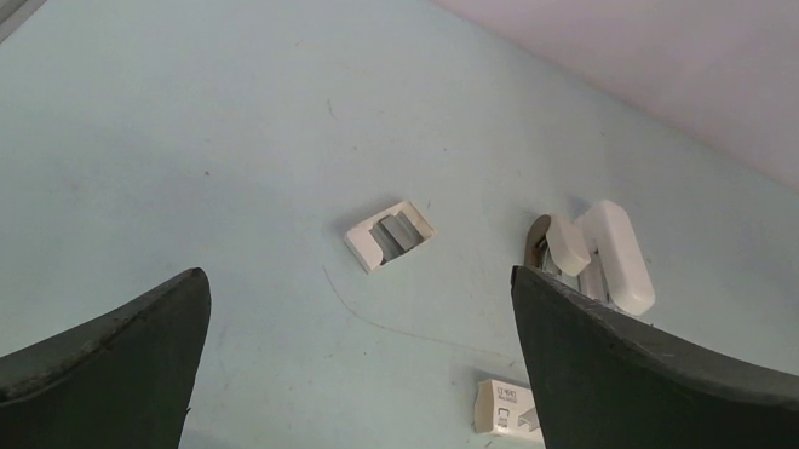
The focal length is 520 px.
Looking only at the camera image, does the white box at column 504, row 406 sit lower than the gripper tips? yes
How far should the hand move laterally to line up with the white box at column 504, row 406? right 80 millimetres
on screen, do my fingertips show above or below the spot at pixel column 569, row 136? below
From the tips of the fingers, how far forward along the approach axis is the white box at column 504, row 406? 23 millimetres
